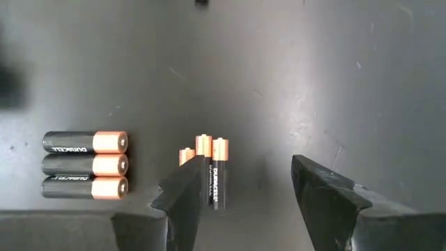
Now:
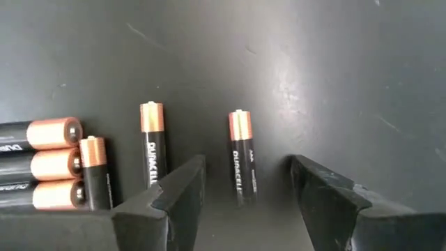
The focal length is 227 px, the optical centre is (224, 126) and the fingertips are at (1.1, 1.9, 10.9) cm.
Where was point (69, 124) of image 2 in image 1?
[121, 136]
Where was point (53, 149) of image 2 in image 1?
[108, 153]
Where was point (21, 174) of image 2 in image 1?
[84, 169]
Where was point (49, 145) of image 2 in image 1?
[105, 150]
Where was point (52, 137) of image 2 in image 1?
[109, 144]
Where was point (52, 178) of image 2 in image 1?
[105, 175]
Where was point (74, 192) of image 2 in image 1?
[120, 186]
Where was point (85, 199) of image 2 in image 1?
[126, 192]
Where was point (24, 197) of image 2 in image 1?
[85, 186]
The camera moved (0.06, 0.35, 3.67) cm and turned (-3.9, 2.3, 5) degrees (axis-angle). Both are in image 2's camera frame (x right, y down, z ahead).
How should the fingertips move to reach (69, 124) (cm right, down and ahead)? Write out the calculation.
Same point in image 1: (121, 136)
Lens distortion: small
Corrected for the turn = (121, 136) rotated by (3.9, -2.3, -5) degrees = (111, 130)
Parallax in x = 111 - 69 = 42 px
Pixels from centre = 111 - 224 = -113 px
Depth = (focal length × move right - pixels from centre × move ahead) / parallax = (227 × 0.06 - (-113) × 3.67) / 42 = (13.62 - (-414.71)) / 42 = 428.33 / 42 = 10.2 cm
Right of the camera = (x - centre x) × depth / focal length = (69 - 224) × 10.2 / 227 = -7.0 cm
Down from the camera = (y - centre y) × depth / focal length = (124 - 126) × 10.2 / 227 = -0.1 cm
From the fingertips = (right, down, depth) - fingertips = (-7.0, -0.1, 10.2) - (1.1, 1.9, 10.9) = (-8.1, -2.0, -0.7) cm
Between the fingers? no
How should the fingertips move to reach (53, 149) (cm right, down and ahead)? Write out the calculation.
Same point in image 1: (108, 153)
Lens distortion: small
Corrected for the turn = (108, 153) rotated by (3.9, -2.3, -5) degrees = (99, 148)
Parallax in x = 99 - 53 = 46 px
Pixels from centre = 99 - 224 = -125 px
Depth = (focal length × move right - pixels from centre × move ahead) / parallax = (227 × 0.06 - (-125) × 3.67) / 46 = (13.62 - (-458.75)) / 46 = 472.37 / 46 = 10.3 cm
Right of the camera ≈ -7.9 cm
Down from the camera ≈ 1.1 cm
From the fingertips = (right, down, depth) - fingertips = (-7.9, 1.1, 10.3) - (1.1, 1.9, 10.9) = (-9.0, -0.8, -0.6) cm
Between the fingers? no
